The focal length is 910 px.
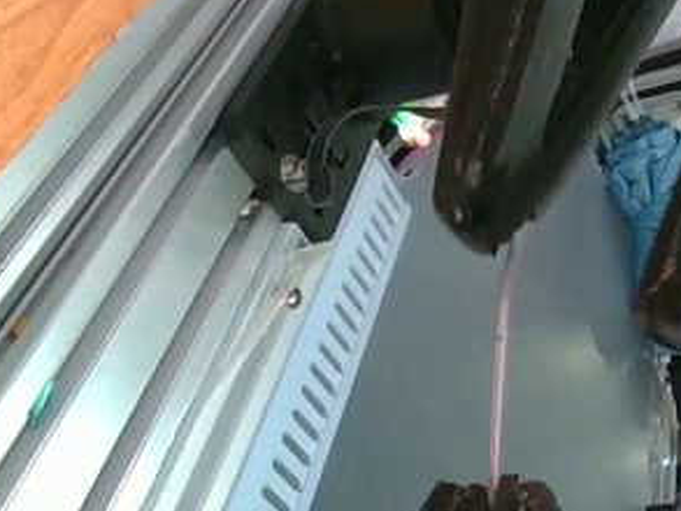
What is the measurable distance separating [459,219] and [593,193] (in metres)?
0.653

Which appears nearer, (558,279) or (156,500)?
(156,500)

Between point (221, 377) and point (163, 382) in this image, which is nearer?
point (163, 382)

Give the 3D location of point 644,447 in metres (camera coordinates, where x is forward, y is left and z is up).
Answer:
(0.720, -0.247, -0.157)

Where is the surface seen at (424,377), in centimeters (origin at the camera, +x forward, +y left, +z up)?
(44.8, -4.2, -5.9)

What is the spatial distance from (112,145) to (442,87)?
14.7cm

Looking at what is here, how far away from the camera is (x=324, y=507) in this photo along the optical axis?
36.3 centimetres

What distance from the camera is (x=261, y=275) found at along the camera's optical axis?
353 millimetres

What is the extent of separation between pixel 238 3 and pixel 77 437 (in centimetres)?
18.8

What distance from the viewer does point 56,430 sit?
272mm

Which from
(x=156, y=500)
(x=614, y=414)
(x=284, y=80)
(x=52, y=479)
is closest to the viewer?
(x=52, y=479)

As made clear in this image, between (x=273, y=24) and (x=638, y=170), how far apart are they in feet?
1.445

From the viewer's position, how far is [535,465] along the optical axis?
53.4 centimetres

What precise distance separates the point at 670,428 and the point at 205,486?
1.967 feet

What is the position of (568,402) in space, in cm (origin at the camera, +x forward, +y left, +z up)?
(59.4, -15.1, -9.8)

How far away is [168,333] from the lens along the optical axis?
312 mm

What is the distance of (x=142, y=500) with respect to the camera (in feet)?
0.957

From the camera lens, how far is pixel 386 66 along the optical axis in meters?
0.390

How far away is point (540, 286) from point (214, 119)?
30.6 centimetres

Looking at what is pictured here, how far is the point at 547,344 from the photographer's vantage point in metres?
0.580

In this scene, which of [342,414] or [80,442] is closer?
[80,442]

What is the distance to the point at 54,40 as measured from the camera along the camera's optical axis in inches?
11.53

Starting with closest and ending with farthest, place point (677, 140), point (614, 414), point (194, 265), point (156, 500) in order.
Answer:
point (156, 500) → point (194, 265) → point (614, 414) → point (677, 140)
